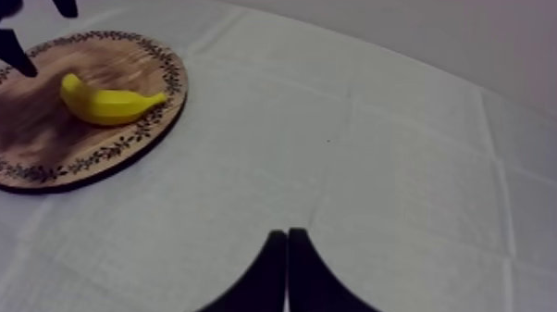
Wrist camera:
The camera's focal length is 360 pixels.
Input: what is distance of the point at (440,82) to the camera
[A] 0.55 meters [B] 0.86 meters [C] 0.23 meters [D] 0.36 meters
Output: A
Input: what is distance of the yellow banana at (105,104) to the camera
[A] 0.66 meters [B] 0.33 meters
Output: B
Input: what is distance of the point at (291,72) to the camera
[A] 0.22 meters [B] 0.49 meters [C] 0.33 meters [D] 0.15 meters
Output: B
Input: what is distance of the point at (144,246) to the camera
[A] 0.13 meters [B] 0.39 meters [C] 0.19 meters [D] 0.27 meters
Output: D
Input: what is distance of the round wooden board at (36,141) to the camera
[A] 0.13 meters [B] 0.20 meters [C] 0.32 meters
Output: C
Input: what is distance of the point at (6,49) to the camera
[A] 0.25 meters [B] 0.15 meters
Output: A
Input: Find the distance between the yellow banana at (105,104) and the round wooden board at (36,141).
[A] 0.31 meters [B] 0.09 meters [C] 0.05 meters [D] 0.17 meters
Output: B
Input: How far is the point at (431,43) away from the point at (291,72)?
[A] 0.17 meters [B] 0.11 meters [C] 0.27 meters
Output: C
